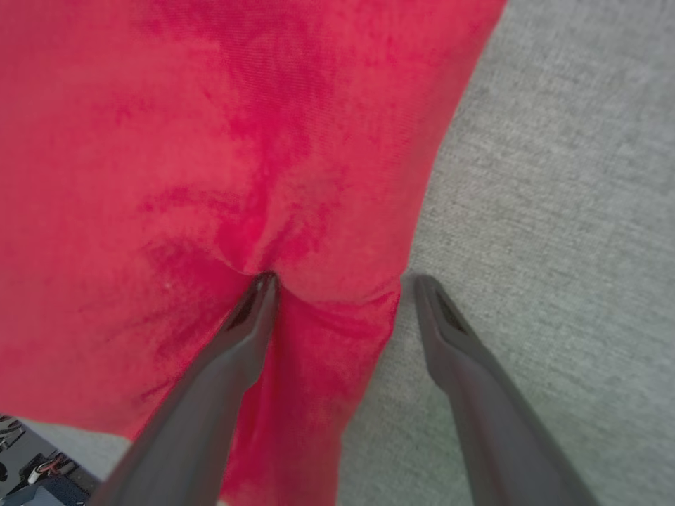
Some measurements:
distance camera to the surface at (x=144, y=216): 0.10m
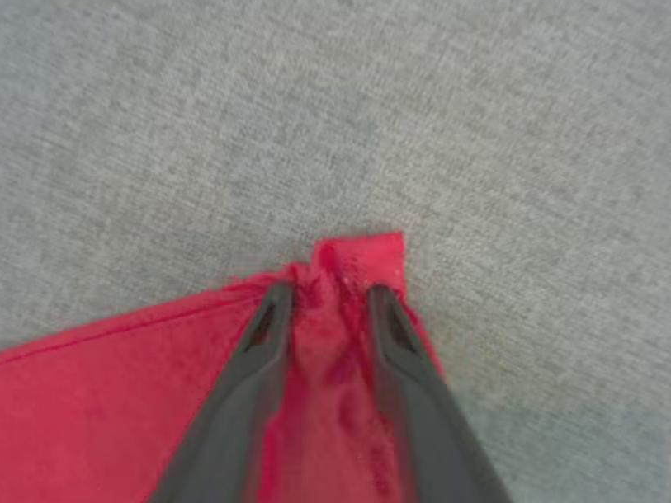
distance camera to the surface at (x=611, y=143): 0.11m
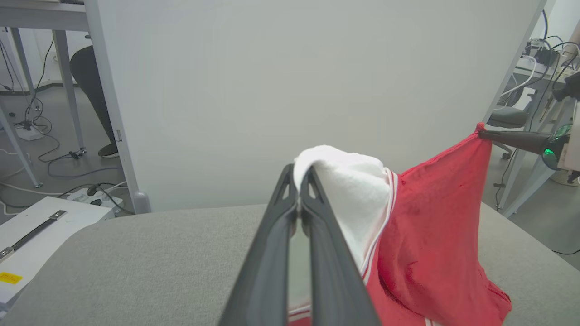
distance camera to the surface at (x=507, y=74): 0.61m
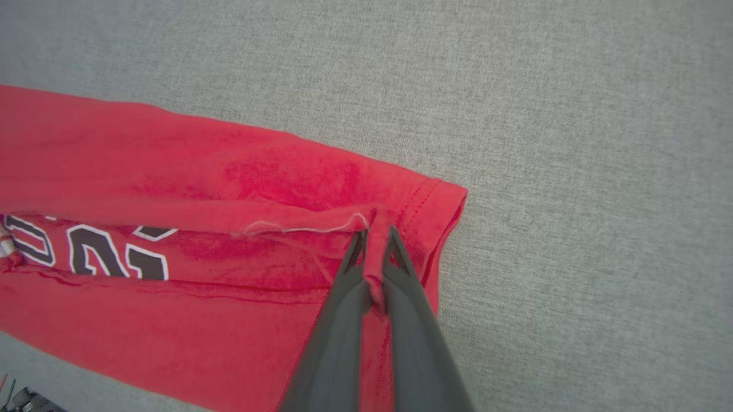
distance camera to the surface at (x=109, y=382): 0.16m
